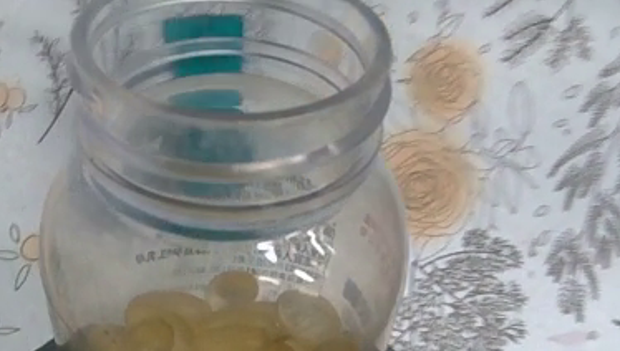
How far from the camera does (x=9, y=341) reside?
0.812ft

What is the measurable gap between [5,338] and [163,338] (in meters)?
0.20

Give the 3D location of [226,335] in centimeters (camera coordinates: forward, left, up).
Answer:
(7.6, 0.9, -1.7)

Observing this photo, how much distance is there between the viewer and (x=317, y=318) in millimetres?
80

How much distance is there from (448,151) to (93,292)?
21.5 cm

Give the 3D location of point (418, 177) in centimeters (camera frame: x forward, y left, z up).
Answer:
(27.5, -4.0, -0.2)

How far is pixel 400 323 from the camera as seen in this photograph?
0.26 metres

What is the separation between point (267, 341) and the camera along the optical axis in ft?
0.26

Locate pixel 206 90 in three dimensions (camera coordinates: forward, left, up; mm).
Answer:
(92, 13, 11)

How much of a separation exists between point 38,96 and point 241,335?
219 millimetres

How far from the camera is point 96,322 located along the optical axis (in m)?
0.08

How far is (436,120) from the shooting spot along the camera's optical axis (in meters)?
0.28

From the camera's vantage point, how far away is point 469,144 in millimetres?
280

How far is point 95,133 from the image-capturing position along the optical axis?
2.73 inches

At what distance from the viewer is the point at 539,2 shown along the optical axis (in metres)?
0.29
